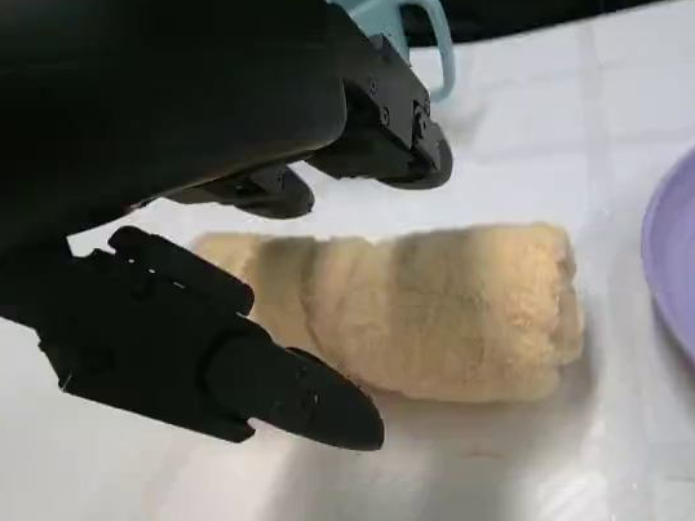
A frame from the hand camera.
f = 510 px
distance from the towel at x=424, y=308 to the surface at x=32, y=469: 22.4 centimetres
the towel at x=424, y=308 observed depth: 16.5 centimetres
which farther the surface at x=499, y=308 or the surface at x=32, y=469: the surface at x=32, y=469
